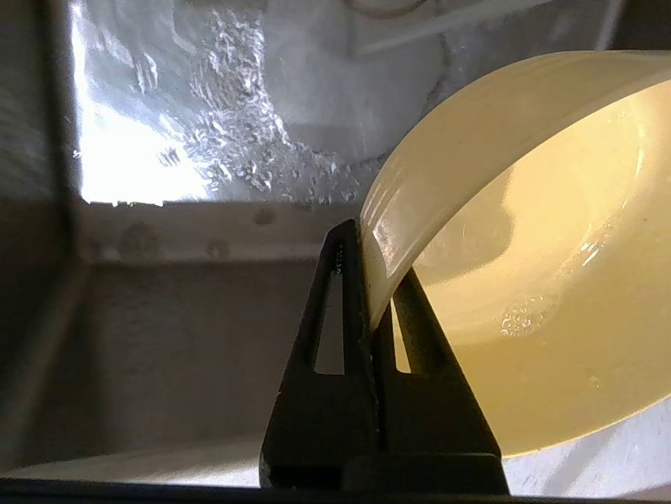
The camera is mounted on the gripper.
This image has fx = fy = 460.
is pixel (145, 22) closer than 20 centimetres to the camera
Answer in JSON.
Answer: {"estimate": false}
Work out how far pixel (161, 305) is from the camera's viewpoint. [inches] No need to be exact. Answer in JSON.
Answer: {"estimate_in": 13}
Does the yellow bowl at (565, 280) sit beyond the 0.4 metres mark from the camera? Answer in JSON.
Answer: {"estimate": false}
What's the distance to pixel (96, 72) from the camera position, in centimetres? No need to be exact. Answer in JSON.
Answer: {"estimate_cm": 34}
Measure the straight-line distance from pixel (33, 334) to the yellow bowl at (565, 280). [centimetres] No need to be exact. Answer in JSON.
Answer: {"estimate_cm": 28}
